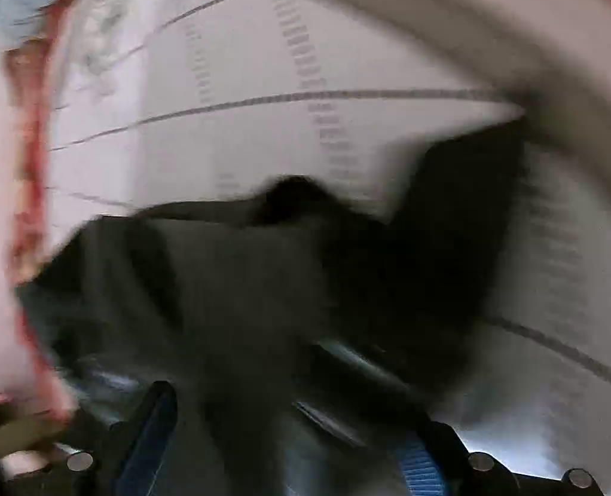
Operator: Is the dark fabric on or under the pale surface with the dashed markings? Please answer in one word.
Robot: On
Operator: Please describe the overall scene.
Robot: A dark, crumpled piece of fabric lies across a pale surface marked with dark lines and rows of short dashes. Parts of a gripper appear along the bottom edge, and a reddish strip runs along the left side. The image is somewhat blurred.
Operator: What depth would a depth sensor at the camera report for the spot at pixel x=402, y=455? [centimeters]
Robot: Approx. 9.1 cm.
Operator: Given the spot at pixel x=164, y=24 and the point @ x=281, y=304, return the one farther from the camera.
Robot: The spot at pixel x=164, y=24.
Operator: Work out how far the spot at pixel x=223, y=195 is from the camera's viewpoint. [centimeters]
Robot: Approx. 15.9 cm.
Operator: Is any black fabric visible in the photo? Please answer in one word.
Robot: Yes
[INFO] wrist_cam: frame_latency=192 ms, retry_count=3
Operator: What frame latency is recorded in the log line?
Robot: The recorded frame latency is 192 ms.
